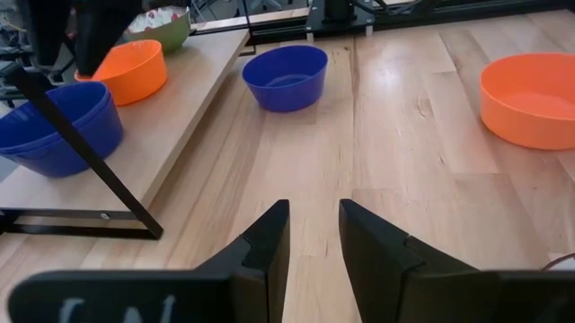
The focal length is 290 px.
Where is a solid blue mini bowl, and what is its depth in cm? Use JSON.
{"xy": [284, 73], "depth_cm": 45.6}
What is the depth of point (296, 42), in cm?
55.7
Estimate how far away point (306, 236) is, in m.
0.257
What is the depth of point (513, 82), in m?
0.325
